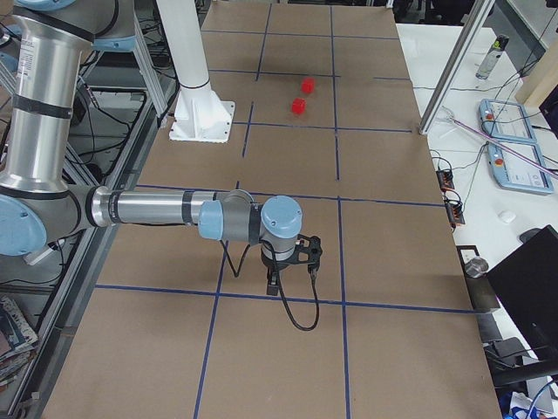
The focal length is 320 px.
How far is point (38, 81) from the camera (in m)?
0.540
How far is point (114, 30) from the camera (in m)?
0.640
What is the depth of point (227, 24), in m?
2.027
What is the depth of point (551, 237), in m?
0.765
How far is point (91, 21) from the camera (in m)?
0.553
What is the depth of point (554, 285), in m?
0.770
